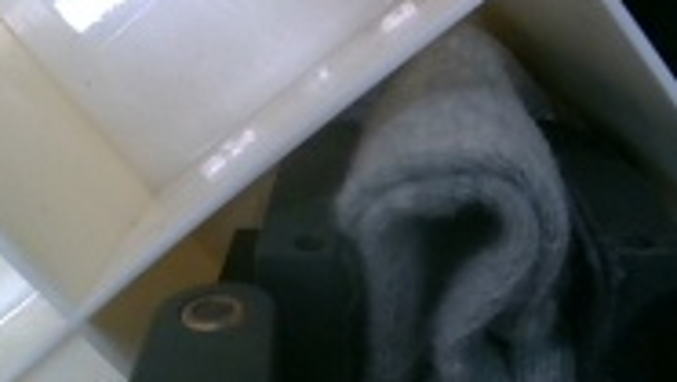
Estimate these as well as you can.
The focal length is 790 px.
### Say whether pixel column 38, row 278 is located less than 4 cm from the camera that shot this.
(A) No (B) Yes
A

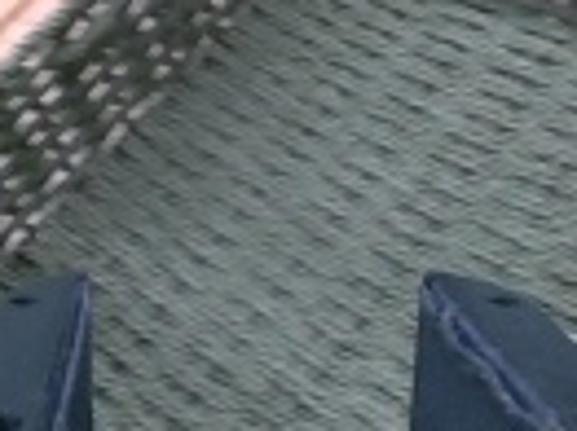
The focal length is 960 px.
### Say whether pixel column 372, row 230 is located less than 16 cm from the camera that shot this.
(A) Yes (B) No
B

